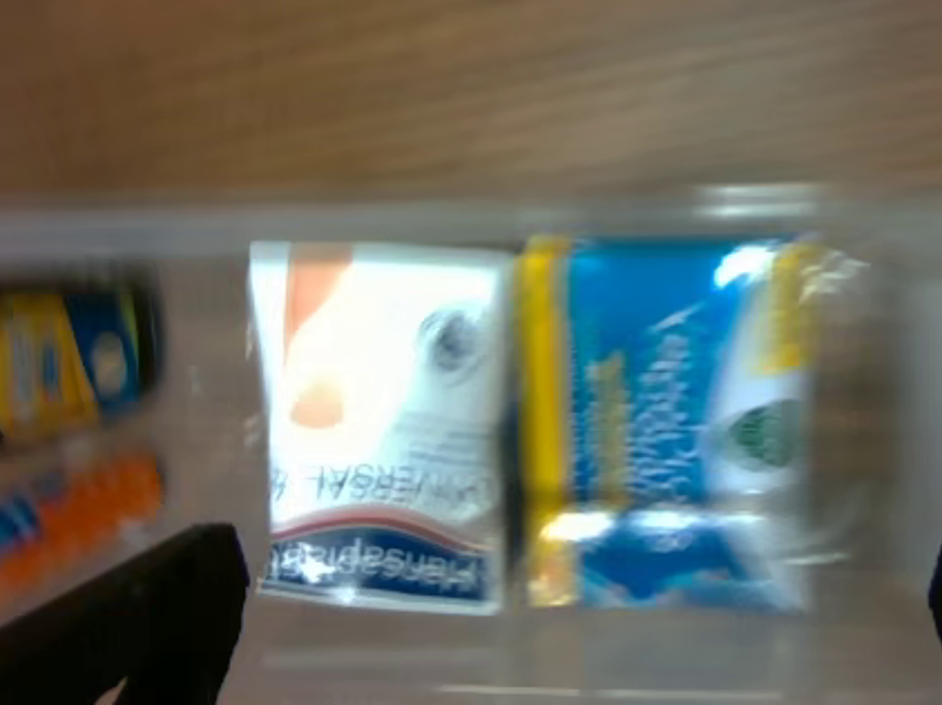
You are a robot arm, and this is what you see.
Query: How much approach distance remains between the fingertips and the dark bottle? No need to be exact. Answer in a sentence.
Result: The remaining forward travel before the fingers are even with the dark bottle is 10 cm.
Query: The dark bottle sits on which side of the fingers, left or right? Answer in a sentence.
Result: Relative to the end effector, the dark bottle falls on the left.
